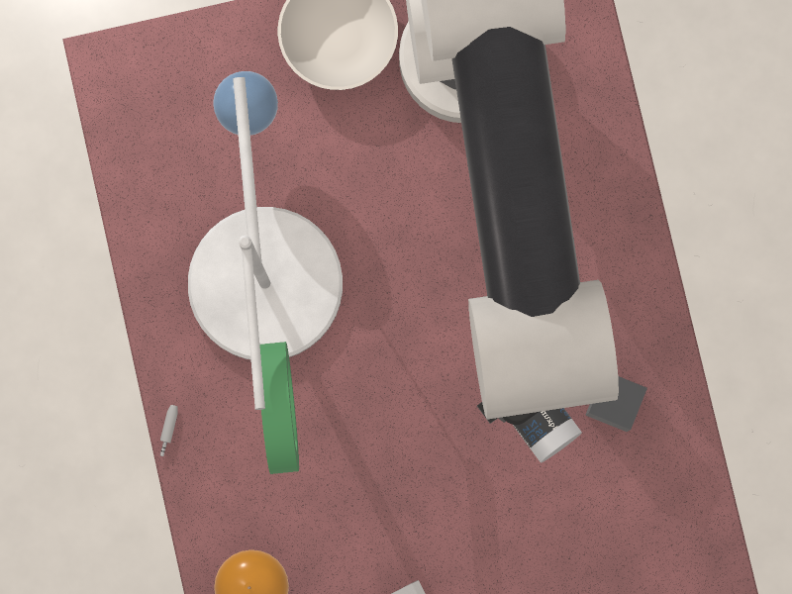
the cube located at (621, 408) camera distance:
227 cm
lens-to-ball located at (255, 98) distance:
223 cm
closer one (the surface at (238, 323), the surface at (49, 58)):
the surface at (238, 323)
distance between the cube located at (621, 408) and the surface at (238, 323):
37 cm
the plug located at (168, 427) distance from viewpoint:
230 cm
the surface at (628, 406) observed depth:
227 cm
